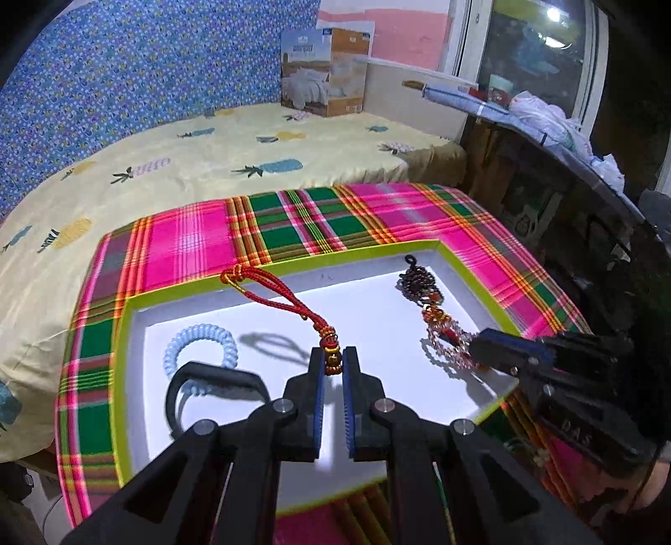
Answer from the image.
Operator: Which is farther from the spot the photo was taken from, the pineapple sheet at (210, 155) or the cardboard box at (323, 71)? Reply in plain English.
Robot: Checking the pineapple sheet at (210, 155) against the cardboard box at (323, 71), the farther from the camera turns out to be the cardboard box.
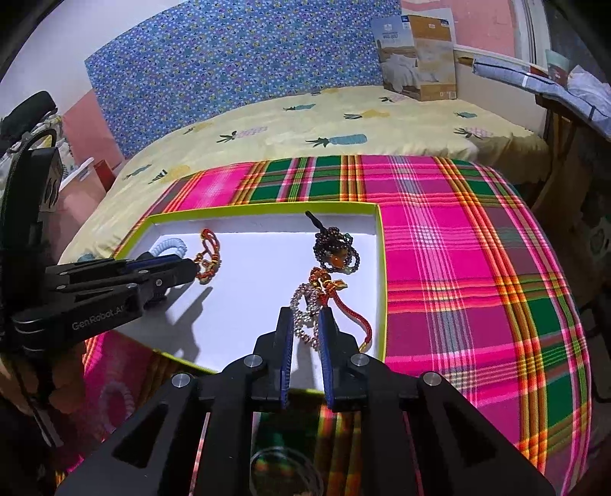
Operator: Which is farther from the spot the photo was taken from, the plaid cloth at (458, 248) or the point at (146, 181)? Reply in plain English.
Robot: Checking the plaid cloth at (458, 248) against the point at (146, 181), the farther from the camera turns out to be the point at (146, 181).
